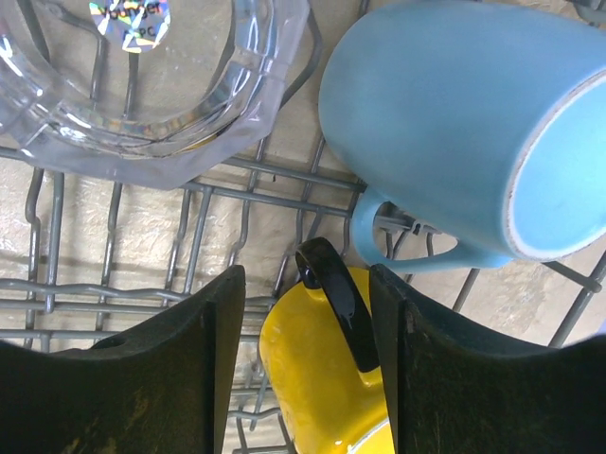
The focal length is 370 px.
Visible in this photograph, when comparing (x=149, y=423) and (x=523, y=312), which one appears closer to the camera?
(x=149, y=423)

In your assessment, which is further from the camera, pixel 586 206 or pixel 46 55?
pixel 46 55

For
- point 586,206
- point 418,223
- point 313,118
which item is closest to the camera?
point 586,206

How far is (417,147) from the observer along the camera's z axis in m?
0.116

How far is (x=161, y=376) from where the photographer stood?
0.065 meters

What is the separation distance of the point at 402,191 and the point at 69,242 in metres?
0.148

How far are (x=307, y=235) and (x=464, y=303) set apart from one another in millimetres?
147

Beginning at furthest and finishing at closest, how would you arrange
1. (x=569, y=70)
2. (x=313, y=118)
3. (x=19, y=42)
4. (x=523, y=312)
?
(x=523, y=312)
(x=313, y=118)
(x=569, y=70)
(x=19, y=42)

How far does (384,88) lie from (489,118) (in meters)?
0.044

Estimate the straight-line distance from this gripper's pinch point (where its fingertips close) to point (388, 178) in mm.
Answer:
48

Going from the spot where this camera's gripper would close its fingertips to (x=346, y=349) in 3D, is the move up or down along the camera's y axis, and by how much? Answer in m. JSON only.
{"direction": "down", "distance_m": 0.036}

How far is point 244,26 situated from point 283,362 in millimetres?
157

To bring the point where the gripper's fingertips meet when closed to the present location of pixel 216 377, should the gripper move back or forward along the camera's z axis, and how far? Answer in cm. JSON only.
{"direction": "back", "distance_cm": 4.9}

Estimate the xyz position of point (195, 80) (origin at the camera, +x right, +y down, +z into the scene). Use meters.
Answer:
(-0.049, -0.065, 0.158)

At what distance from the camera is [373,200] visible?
0.629ft

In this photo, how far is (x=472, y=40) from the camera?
0.348 ft

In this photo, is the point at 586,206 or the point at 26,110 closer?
the point at 26,110

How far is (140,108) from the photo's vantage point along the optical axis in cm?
15.5

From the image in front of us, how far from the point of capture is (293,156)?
0.187m

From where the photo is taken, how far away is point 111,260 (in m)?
0.176

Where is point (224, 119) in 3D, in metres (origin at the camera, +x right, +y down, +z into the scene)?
(-0.018, -0.025, 0.081)

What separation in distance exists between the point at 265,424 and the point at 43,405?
0.247 metres

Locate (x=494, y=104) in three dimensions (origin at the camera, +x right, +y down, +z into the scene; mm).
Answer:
(47, -32, 93)

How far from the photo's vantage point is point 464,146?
10.0cm

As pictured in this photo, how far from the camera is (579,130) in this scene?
90 millimetres

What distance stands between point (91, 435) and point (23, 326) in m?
0.164

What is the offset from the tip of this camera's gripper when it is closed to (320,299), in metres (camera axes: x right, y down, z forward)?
(0.007, 0.018, 0.039)
